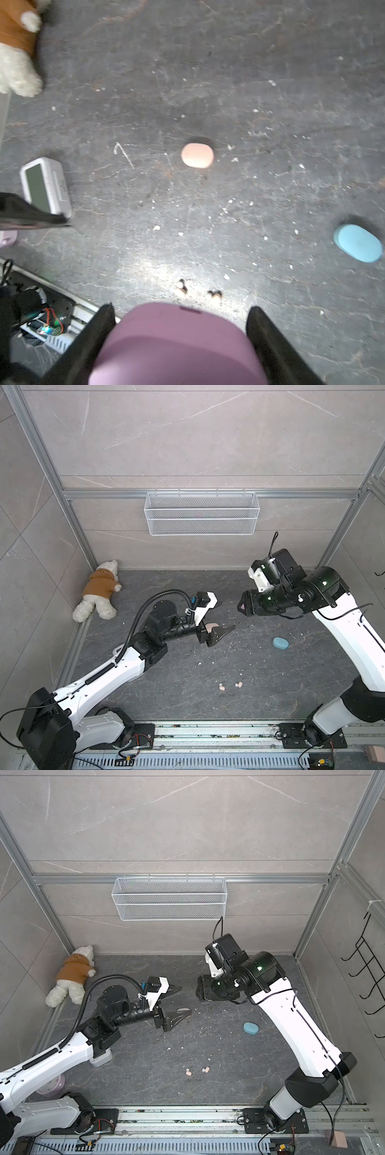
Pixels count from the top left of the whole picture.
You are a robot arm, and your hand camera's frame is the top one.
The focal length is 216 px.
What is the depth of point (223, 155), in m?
0.409
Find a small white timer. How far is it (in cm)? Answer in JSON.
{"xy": [45, 186], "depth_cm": 46.6}
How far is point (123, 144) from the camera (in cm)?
46.9
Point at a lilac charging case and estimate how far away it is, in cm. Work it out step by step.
Location: (179, 347)
Edges: (104, 343), (251, 343)
Span in pixels = 251 - 104 = 147 px
Real span ≈ 5.2 cm
Distance = focal length * real span / span in pixels = 216 * 5.2 / 147 = 7.6 cm
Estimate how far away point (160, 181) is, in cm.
44.2
